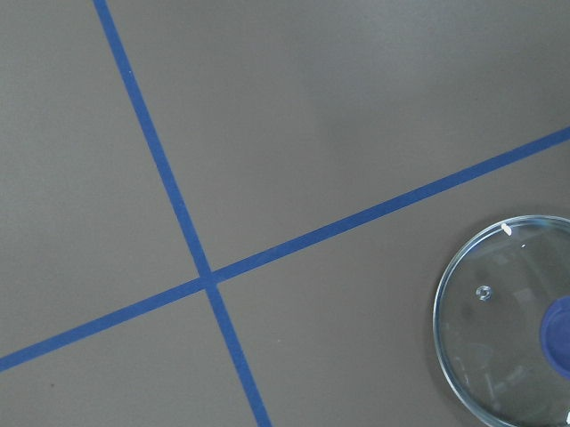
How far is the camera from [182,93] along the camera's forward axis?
0.348 metres

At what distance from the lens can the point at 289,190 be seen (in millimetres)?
341

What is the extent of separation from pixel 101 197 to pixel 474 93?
324 mm

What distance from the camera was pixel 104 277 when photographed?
333 millimetres

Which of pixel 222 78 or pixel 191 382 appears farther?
pixel 222 78

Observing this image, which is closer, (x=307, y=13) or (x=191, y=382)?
(x=191, y=382)

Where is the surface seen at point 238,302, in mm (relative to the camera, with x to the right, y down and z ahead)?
(-38, 70, 332)

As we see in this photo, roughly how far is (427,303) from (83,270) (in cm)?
27.9

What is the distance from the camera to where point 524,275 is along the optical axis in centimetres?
33.7

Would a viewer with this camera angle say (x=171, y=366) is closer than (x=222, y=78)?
Yes

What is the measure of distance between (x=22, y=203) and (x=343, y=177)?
0.264 m

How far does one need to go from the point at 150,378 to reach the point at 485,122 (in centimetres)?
34.6

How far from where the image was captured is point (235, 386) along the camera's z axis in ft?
1.069

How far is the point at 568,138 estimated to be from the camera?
13.70 inches

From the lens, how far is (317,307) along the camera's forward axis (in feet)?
1.091

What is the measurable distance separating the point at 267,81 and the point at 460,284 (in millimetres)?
232

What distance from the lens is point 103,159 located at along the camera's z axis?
0.342 m

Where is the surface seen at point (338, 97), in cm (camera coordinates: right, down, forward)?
(4.6, -10.0, 34.9)

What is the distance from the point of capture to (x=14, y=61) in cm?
34.9

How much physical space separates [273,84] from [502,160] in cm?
20.2

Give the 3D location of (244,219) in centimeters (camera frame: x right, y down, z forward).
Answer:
(-3.3, 0.3, 33.8)
